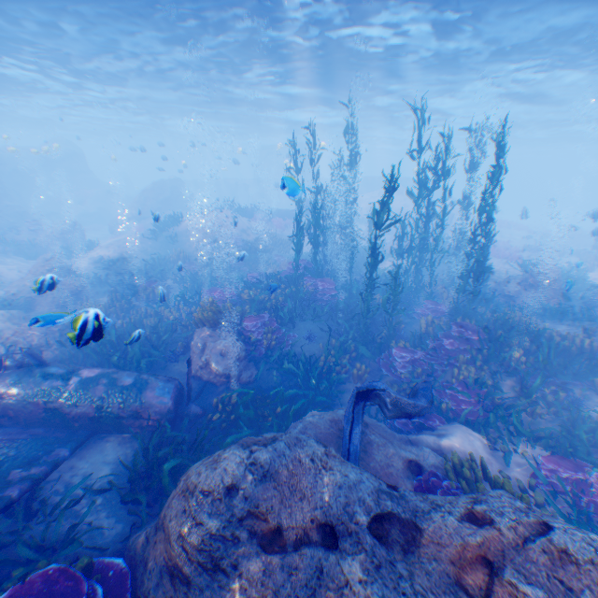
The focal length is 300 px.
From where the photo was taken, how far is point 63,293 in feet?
45.9

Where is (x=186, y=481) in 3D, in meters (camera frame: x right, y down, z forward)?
(-1.63, 2.65, 4.34)

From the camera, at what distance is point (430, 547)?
3447mm

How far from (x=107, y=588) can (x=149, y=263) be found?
16.2 m

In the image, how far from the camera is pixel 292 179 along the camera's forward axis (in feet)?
21.4

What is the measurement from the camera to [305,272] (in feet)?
47.2

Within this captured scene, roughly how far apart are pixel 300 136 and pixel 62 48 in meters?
36.9

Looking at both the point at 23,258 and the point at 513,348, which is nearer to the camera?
the point at 513,348

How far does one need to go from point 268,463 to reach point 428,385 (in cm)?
354

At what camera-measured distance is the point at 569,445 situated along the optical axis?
663 centimetres

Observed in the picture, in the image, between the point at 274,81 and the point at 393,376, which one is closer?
the point at 393,376

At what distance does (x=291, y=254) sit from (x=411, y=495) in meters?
18.9

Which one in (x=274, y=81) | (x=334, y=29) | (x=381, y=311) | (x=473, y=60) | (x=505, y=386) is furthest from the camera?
(x=274, y=81)

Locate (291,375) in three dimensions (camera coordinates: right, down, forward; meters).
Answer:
(-0.26, 2.50, 9.80)

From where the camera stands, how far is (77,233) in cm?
2297

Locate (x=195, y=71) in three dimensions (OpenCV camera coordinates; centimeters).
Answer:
(-716, -1578, 2073)

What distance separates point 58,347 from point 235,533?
28.4 ft

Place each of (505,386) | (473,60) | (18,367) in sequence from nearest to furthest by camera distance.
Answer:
(18,367)
(505,386)
(473,60)

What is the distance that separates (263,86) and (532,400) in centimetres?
2670

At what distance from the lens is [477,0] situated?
40.4 feet

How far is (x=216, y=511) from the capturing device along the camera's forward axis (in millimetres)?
3883

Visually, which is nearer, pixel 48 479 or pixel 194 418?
pixel 48 479

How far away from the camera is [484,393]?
333 inches
